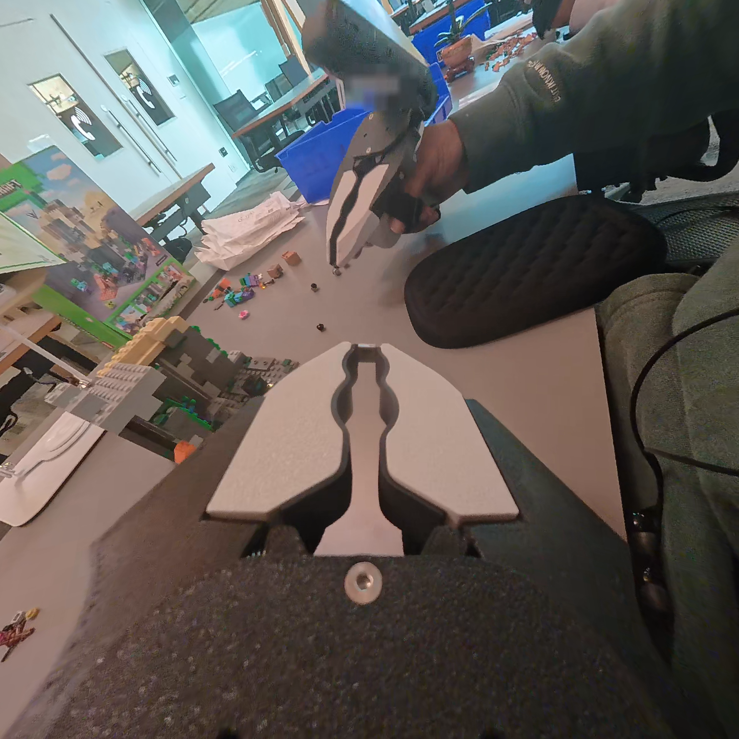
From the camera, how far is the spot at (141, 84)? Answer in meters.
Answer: 4.335
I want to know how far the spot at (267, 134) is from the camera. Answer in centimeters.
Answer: 296.6
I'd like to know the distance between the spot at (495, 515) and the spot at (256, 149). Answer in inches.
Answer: 156.9
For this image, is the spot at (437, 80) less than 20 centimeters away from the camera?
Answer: no
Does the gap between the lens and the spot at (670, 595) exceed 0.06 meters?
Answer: yes
